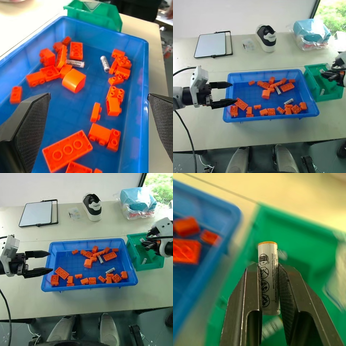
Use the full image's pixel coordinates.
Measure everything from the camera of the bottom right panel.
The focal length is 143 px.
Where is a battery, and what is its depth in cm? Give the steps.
Location: (267, 277)
Edges: (267, 241), (270, 315)
Apparent size = √((270 - 267)² + (315 - 241)²) = 74 px
Real size ≈ 4.7 cm
Distance = focal length × real size / apparent size = 143 × 4.7 / 74 = 9.1 cm
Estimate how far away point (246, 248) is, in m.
0.157
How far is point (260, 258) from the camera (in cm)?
9.5
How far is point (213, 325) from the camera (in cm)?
12.1
